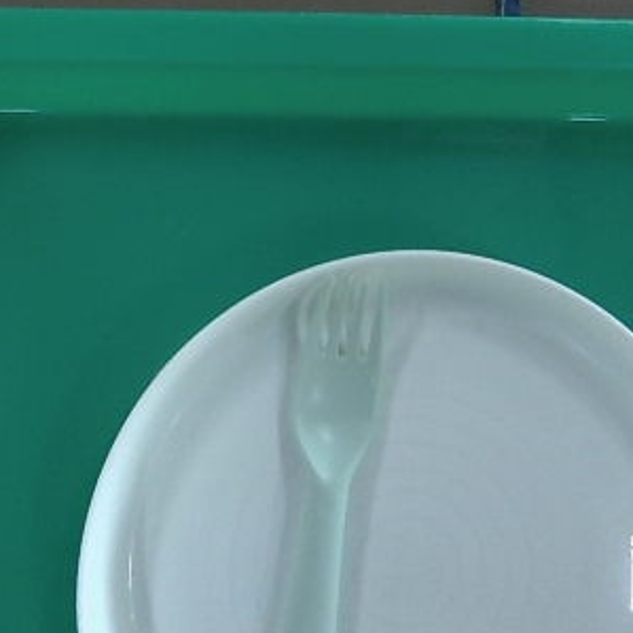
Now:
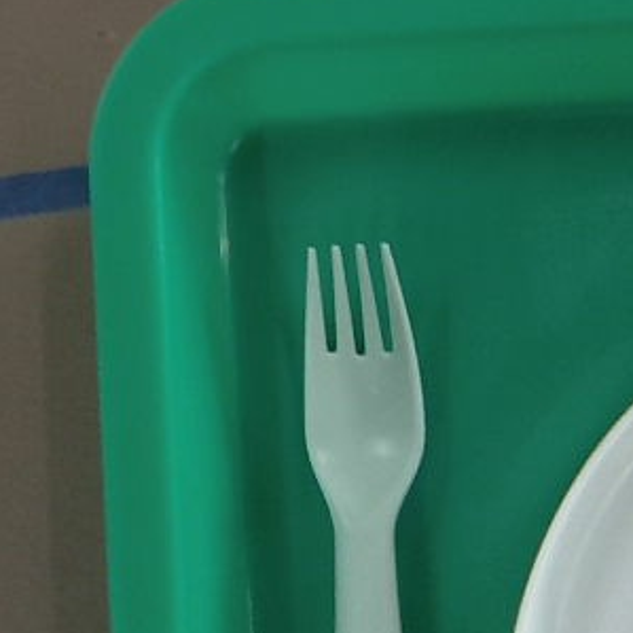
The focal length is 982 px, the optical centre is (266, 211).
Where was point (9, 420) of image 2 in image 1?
out of view
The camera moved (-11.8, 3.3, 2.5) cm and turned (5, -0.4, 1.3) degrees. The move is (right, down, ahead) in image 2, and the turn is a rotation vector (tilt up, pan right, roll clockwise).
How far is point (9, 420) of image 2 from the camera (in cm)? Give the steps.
In image 1: out of view, so can't triangulate
Estimated depth ≈ 22.9 cm
